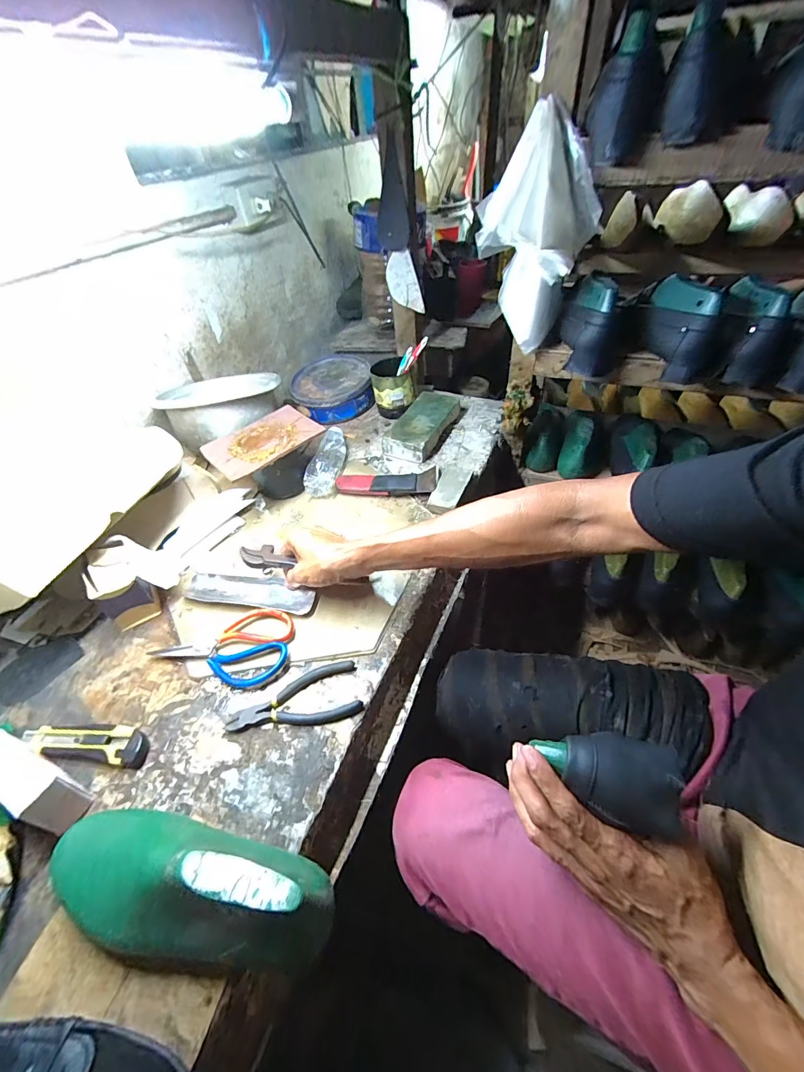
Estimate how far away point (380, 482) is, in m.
0.689
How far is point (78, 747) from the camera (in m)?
0.451
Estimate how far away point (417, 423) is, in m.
0.775
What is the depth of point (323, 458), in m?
0.733
